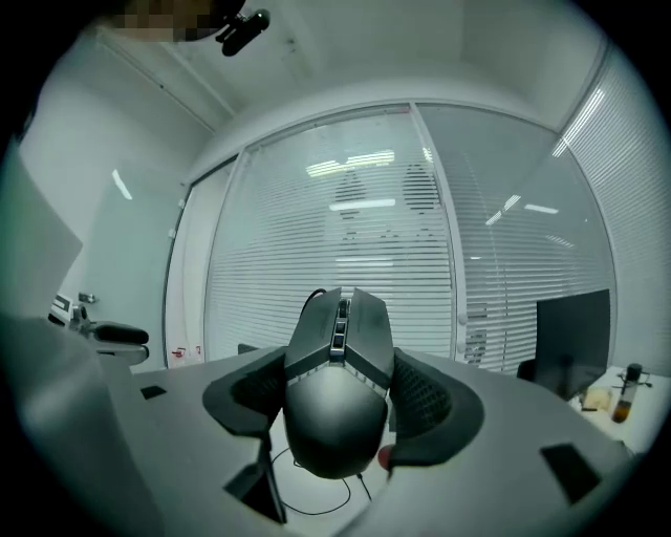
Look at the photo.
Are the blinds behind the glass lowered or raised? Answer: Lowered
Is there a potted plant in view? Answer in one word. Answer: No
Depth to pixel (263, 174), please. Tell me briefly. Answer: About 89.7 cm.
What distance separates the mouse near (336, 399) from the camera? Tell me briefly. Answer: Maybe 7.3 cm.
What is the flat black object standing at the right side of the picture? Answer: A computer monitor
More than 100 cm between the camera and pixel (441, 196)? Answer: No
